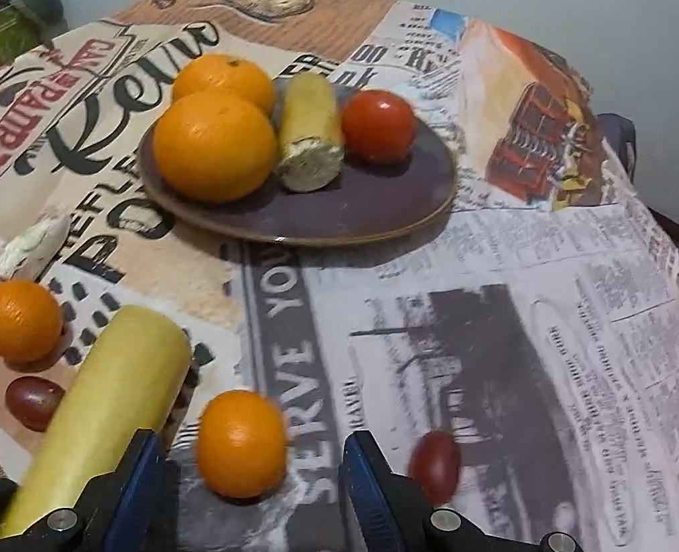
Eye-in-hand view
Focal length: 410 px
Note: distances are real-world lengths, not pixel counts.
Distance between the point at (161,296) and the point at (467,103) please
Use a full sentence.
Answer:
The straight-line distance between the point at (161,296) and the point at (467,103) is 31.3 cm.
How much further away from here is the point at (260,177) than the point at (161,296)? Use a full sentence.
Answer:
The additional distance from the camera to the point at (260,177), beyond the point at (161,296), is 3.1 cm.
The point at (482,371) and the point at (260,177): distance? Use a full sentence.
Answer:
Between the point at (482,371) and the point at (260,177), the distance is 13.9 cm.
Which of the point at (61,238) and the point at (154,65) is at the front, depth-wise? Use a full sentence.
Answer:
Looking at the point at (61,238) and the point at (154,65), what sits nearer the lens is the point at (61,238).
